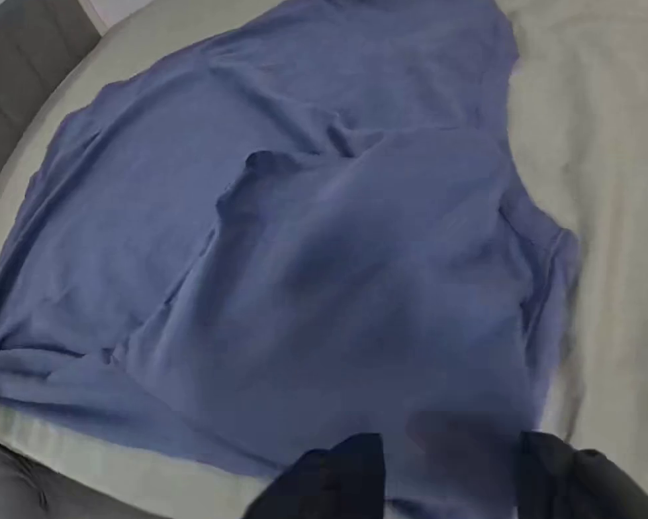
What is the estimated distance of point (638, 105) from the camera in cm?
18.4

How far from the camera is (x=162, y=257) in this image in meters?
0.267

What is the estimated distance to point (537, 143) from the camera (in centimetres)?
19.6

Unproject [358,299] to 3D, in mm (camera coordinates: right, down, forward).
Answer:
(18, 21, 198)

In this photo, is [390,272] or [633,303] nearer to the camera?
[633,303]

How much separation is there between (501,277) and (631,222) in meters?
0.080

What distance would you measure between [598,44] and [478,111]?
151 millimetres

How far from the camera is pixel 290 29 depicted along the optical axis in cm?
39.0

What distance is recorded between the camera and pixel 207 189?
0.932 ft

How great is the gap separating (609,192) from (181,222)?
0.287m

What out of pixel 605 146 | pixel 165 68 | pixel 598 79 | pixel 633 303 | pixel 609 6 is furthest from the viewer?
pixel 165 68

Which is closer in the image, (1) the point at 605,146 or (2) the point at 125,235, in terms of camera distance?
(1) the point at 605,146

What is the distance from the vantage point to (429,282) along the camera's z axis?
0.609 feet

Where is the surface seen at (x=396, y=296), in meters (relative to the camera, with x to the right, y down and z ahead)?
(0.037, 0.019, 0.190)

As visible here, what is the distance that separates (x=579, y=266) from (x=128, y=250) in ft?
1.039

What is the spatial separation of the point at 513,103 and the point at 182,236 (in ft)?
0.814

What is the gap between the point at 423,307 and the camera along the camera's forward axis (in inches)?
7.21

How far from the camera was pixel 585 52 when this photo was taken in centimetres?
22.5

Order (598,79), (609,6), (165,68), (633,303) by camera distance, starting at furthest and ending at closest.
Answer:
(165,68)
(609,6)
(598,79)
(633,303)

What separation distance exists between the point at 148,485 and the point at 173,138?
0.961 feet

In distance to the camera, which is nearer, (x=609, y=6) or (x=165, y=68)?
(x=609, y=6)

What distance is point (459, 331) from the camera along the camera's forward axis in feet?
0.563

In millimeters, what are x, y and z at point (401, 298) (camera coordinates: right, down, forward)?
(39, 20, 189)
